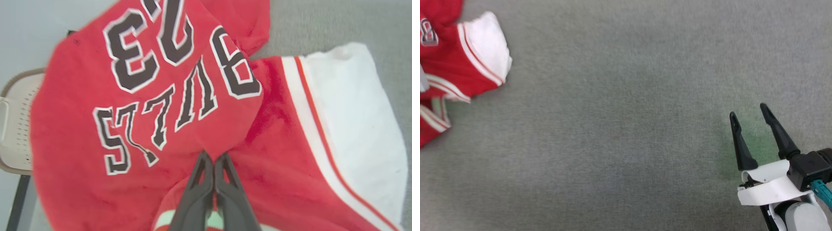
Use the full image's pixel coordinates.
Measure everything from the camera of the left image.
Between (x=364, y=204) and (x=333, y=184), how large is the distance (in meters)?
0.029

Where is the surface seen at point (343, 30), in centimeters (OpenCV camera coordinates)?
(12.9, -8.1, 19.4)

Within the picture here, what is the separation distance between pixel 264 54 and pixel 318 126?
0.084m

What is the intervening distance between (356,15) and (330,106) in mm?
120

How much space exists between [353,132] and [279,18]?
0.132m

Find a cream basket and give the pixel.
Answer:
(15, 114)

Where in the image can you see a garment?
(86,144)

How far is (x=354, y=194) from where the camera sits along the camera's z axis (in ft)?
0.457

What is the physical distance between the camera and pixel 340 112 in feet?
0.482

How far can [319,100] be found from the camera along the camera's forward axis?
0.494 feet

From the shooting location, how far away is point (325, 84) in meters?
0.151

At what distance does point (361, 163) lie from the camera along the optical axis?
0.475 ft

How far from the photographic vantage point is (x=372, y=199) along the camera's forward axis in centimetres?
13.8

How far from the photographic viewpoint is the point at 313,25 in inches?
7.91

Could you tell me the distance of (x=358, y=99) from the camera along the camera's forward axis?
0.478ft

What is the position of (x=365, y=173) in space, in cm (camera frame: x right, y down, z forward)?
(11.9, 4.3, 14.4)
